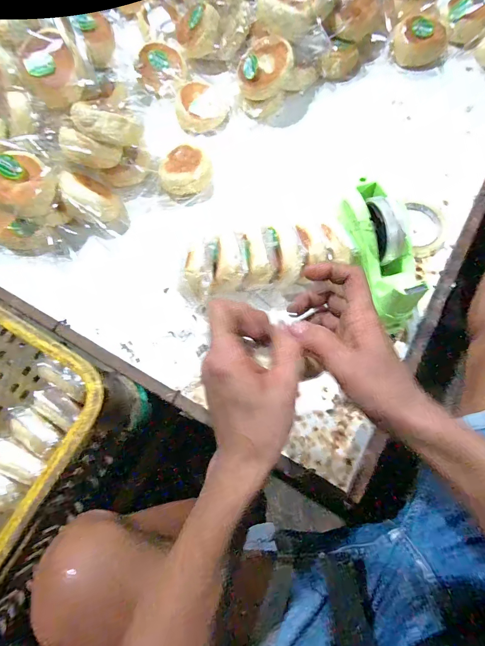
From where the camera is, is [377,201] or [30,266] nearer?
[377,201]

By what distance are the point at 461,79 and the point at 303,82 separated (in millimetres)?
298

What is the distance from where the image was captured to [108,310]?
51.5 cm

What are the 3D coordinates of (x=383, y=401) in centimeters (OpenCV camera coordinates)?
(10.1, 5.6, 23.3)

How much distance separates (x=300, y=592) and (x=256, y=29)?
826mm

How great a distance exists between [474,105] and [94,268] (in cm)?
71.8

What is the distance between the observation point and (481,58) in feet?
1.974

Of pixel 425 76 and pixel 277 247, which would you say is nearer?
pixel 277 247

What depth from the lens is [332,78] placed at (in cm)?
60.2

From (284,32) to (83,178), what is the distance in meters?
0.404

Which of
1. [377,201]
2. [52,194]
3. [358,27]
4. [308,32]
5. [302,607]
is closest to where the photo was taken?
[302,607]

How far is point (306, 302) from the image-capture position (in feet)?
1.002

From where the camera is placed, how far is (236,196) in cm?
54.5

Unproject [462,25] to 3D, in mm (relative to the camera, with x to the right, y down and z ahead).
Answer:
(401, -542, 597)

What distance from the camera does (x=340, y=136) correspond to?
0.587 meters

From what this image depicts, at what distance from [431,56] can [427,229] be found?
36.3cm

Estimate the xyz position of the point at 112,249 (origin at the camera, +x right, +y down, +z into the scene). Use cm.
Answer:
(-21.1, -11.9, 53.8)

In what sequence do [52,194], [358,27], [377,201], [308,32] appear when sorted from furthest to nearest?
1. [358,27]
2. [308,32]
3. [52,194]
4. [377,201]

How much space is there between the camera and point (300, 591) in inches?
13.45

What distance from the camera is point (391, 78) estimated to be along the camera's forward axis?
24.11 inches

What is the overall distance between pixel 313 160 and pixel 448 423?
488 millimetres

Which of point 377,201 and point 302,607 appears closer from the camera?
point 302,607

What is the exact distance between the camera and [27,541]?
0.344 m
